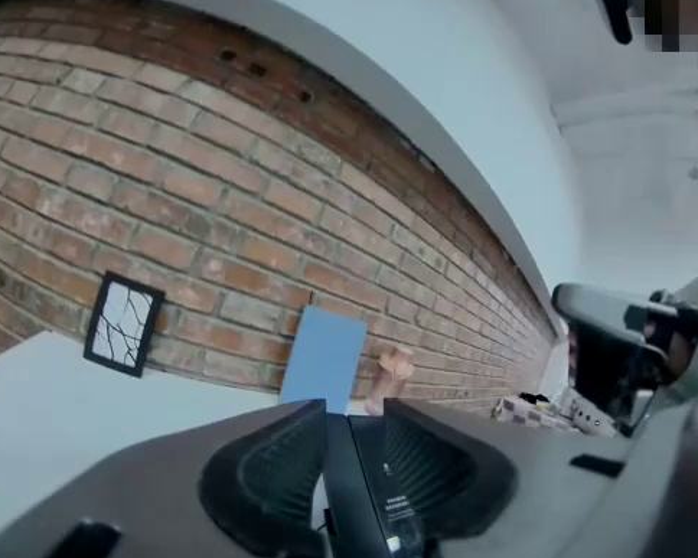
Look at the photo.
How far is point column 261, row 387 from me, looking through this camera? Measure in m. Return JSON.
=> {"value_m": 0.404}
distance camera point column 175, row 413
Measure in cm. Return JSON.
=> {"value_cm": 26.1}
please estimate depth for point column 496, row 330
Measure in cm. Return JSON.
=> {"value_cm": 88.8}
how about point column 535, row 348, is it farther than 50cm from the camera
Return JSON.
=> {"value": true}
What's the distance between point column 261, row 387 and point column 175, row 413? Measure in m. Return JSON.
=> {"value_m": 0.175}
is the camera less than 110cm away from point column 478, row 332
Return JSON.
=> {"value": true}
